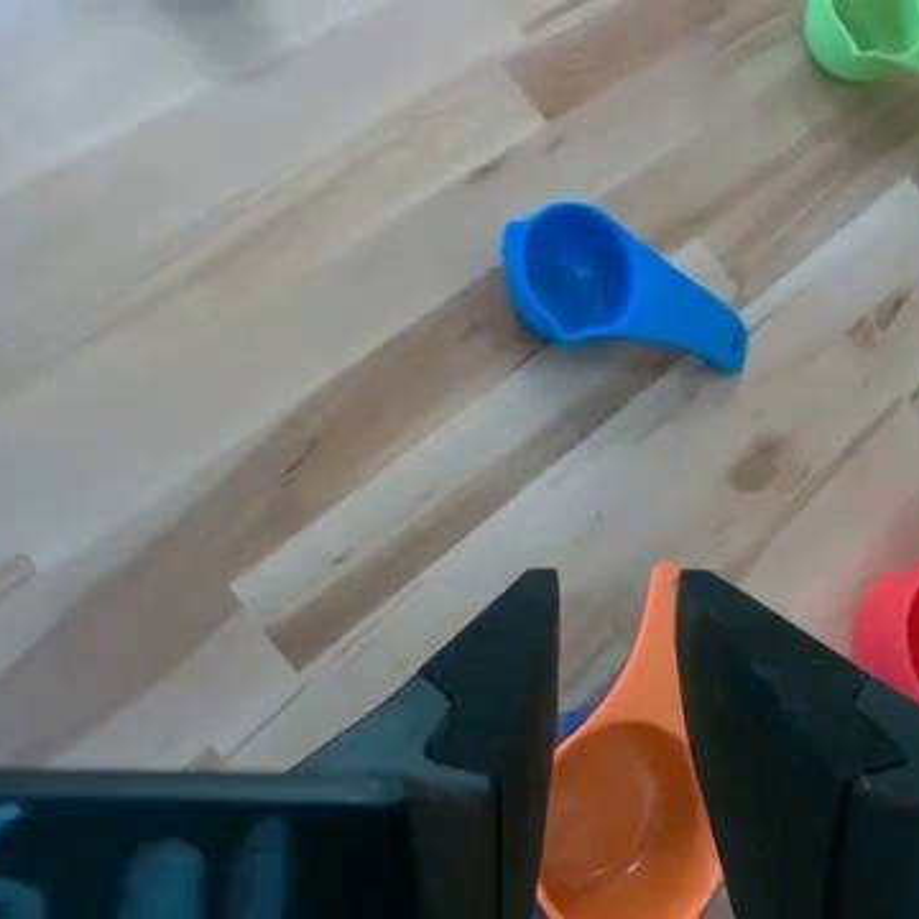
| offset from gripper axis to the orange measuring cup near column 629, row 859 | right: 2cm, then down: 21cm |
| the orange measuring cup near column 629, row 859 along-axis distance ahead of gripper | 16cm |
